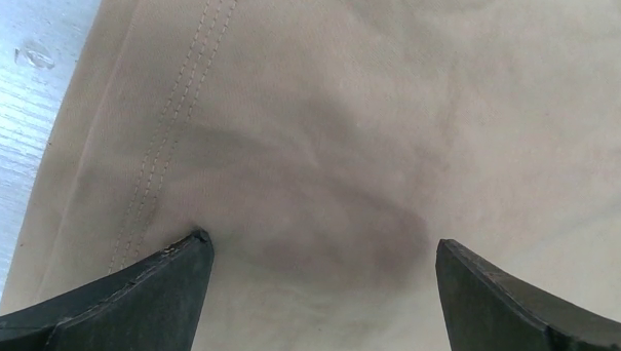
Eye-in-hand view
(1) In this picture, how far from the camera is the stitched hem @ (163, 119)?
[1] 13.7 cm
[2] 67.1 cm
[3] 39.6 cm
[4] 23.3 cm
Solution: [1]
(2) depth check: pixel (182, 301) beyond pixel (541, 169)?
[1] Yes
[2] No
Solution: [2]
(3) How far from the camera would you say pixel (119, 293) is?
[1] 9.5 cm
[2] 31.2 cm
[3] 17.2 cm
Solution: [1]
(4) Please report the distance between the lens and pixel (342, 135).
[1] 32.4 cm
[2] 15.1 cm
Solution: [2]
